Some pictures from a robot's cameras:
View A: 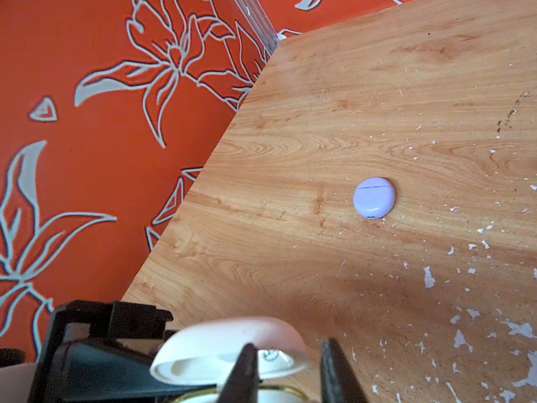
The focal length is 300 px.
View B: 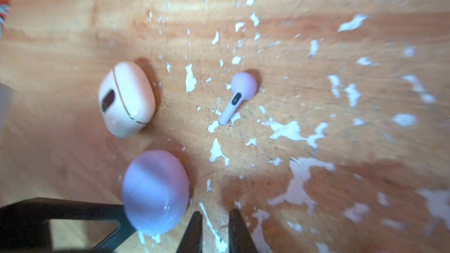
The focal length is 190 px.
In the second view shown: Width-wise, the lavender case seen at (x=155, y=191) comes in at 4.5 cm.
